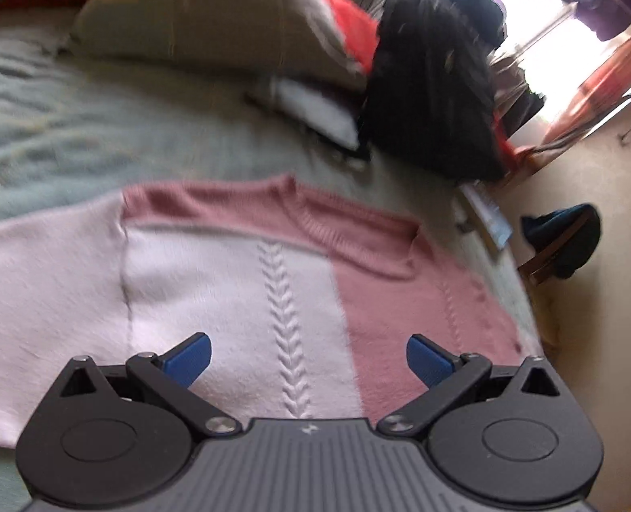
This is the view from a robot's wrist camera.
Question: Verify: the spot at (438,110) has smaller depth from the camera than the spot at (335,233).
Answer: no

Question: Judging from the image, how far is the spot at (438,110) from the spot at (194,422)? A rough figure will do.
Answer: 477mm

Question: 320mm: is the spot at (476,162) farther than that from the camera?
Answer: yes

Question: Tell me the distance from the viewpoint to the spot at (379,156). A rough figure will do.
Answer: 481mm

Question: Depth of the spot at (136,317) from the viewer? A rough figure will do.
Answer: 147mm

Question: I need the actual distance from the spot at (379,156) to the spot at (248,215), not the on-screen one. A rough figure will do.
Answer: 318mm

